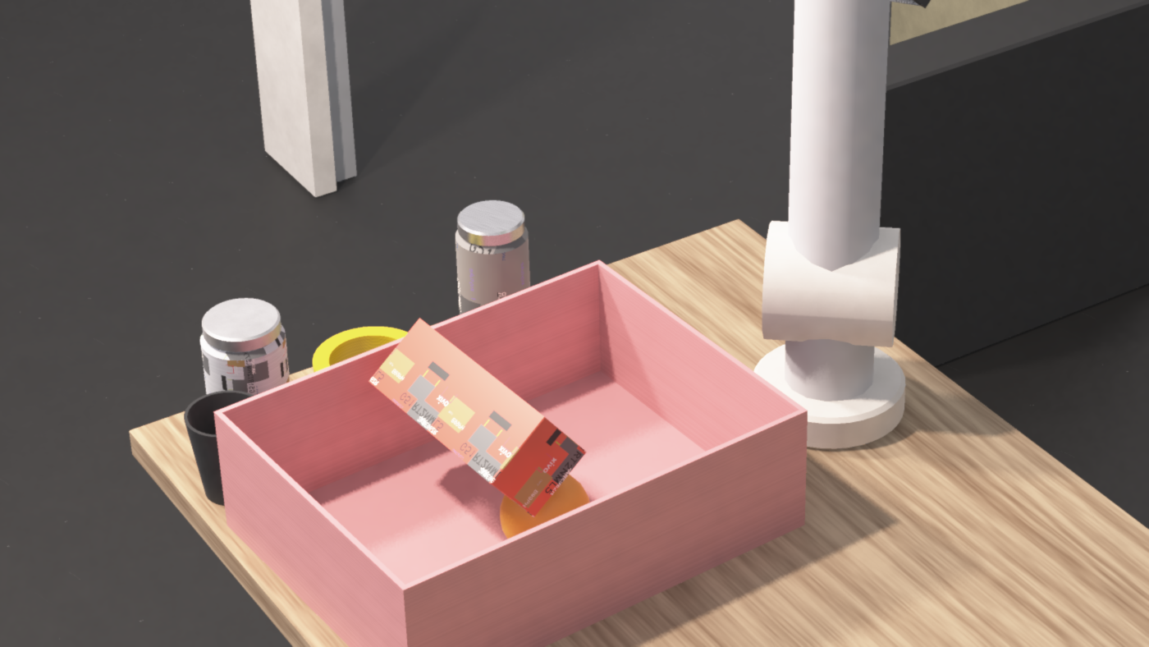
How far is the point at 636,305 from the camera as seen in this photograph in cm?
250.1

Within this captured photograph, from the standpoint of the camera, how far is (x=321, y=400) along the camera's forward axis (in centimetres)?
241.0

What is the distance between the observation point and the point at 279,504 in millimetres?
2298

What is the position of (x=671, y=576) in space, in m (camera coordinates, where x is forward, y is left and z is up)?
(2.324, -0.081, -0.211)

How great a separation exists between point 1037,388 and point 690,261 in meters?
1.076

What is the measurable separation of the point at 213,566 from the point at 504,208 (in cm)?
100.3

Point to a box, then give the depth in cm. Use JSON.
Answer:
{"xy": [478, 418], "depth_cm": 229.9}

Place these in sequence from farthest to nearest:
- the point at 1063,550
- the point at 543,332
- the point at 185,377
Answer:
the point at 185,377, the point at 543,332, the point at 1063,550

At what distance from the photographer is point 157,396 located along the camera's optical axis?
12.261 ft

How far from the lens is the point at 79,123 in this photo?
437.8 cm

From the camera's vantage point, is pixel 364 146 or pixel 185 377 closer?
pixel 185 377

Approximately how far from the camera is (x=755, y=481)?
2.333 metres

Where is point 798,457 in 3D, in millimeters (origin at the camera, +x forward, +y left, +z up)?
(2352, -189, -113)

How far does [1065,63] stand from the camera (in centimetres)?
360.6

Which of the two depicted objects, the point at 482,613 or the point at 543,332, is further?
the point at 543,332

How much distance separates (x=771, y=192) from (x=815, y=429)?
1.700 meters

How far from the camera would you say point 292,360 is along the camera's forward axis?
380.3cm

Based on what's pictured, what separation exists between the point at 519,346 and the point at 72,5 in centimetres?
241.3
